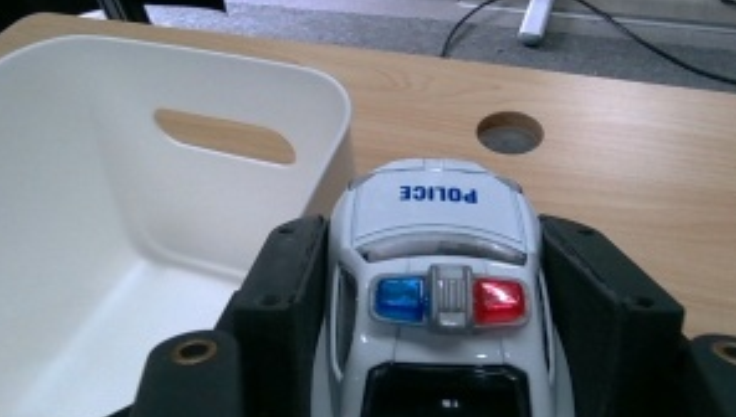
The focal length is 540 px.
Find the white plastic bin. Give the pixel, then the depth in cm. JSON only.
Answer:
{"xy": [8, 229], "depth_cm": 27.3}

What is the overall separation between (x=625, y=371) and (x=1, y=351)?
1.027ft

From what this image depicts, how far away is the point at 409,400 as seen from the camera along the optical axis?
64 millimetres

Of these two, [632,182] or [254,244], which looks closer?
[254,244]

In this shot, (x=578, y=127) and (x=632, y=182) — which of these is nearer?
(x=632, y=182)

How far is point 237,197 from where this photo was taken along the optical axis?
30.1 centimetres

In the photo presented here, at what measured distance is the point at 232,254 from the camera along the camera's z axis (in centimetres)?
33.6

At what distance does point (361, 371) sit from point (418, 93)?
0.406 meters

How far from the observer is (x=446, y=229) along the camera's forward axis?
77 mm

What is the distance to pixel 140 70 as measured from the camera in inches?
10.39

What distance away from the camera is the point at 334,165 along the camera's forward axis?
19.1 cm

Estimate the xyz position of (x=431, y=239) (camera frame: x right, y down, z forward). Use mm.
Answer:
(9, 4, 76)

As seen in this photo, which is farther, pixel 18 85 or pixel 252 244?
pixel 252 244

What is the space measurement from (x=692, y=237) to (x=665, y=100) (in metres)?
0.137

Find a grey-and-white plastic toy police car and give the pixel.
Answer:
(438, 328)

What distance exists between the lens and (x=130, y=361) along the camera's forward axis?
304 millimetres

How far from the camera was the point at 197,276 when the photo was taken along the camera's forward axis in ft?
1.115

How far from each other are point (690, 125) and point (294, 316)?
41.6 cm

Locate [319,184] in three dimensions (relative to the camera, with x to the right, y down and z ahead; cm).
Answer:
(-1.6, -0.8, 18.0)
